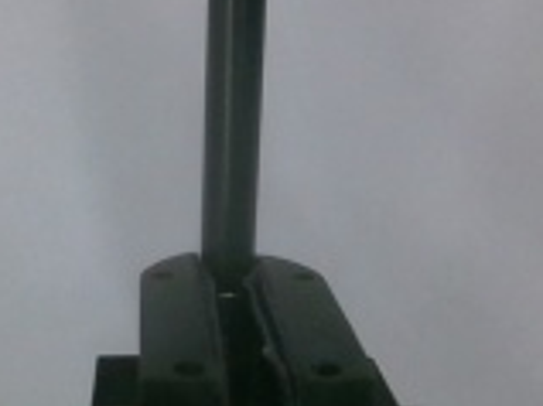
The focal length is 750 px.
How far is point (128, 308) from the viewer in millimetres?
149

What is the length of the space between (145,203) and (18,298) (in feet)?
0.110

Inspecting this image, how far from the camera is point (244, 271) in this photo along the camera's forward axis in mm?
105

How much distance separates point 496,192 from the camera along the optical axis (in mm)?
165

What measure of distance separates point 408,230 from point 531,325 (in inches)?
1.20

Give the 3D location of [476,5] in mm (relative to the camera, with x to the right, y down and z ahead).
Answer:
(45, -44, 180)

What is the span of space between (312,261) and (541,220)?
0.158ft

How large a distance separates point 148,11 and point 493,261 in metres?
0.093

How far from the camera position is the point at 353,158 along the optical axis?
0.541ft

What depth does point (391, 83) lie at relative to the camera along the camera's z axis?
172 millimetres

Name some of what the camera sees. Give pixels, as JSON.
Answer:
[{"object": "thin black stick", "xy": [230, 69]}]

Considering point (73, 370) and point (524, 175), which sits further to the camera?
point (524, 175)

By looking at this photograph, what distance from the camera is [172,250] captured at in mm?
154

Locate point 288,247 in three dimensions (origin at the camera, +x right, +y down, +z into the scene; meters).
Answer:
(0.003, 0.009, 0.157)

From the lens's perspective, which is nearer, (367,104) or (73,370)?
(73,370)

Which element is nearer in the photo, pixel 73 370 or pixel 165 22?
pixel 73 370

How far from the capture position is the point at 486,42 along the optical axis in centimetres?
17.7

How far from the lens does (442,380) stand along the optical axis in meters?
0.150
